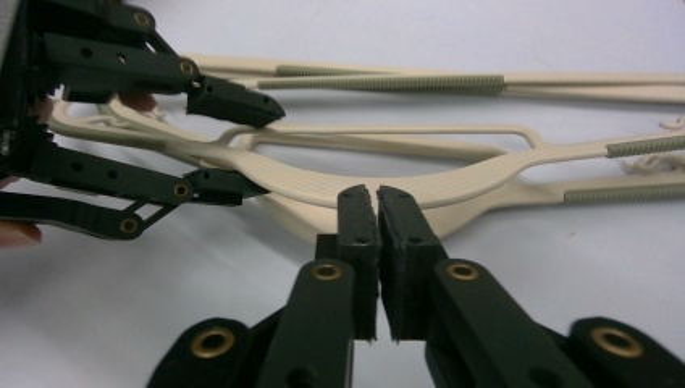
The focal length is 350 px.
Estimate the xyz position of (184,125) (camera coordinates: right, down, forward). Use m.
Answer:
(-0.106, -0.046, 0.236)

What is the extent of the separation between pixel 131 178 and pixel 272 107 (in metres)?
0.072

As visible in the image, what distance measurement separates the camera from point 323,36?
27.1 centimetres

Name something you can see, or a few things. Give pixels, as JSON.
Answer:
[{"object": "hangers", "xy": [453, 183]}]

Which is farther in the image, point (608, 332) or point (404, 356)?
point (404, 356)

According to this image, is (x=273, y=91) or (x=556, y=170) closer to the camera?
(x=556, y=170)

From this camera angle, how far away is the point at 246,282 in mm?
176

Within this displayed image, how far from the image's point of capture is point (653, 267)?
0.527 ft

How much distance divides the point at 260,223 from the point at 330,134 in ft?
0.214

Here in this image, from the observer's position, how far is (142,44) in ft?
0.464

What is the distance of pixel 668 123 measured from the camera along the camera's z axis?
7.84 inches

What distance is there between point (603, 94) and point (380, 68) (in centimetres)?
13.7

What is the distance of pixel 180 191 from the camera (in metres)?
0.146

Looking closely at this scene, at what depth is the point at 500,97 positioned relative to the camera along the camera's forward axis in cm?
22.2

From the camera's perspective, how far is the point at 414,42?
0.839ft

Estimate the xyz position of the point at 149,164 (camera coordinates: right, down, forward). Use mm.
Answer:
(-123, -19, 223)

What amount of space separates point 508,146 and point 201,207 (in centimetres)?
18.1

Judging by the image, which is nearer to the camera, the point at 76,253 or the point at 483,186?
the point at 483,186
